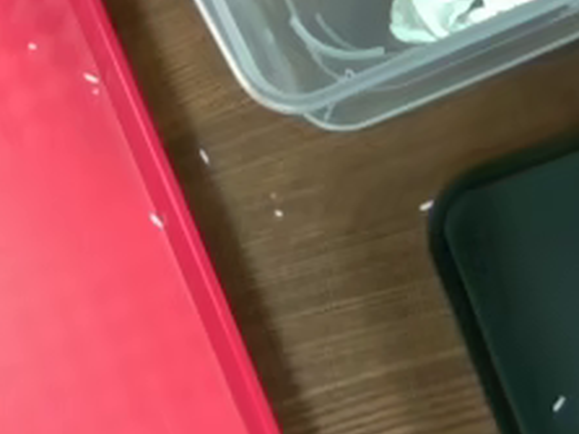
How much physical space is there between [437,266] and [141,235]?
0.393 ft

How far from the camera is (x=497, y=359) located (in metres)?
0.345

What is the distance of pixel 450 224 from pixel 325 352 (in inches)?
2.79

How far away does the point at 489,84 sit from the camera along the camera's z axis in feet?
1.118

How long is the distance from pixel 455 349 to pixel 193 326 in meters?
0.104

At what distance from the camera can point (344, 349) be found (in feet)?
1.149

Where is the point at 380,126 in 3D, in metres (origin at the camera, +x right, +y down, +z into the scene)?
(0.035, -0.036, 0.345)

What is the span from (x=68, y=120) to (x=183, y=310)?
0.310ft

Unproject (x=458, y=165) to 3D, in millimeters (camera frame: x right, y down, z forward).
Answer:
(64, -20, 343)

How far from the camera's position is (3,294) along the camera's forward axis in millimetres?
358

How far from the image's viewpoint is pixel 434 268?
1.131ft

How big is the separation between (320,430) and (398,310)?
0.059 m

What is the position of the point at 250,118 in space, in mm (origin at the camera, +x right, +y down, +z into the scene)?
(-17, -41, 349)

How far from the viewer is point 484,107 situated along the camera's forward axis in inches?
13.45

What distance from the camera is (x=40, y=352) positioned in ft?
1.173

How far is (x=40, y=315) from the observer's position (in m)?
0.357

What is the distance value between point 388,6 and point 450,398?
0.156 metres

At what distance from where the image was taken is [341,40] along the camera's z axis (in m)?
0.340
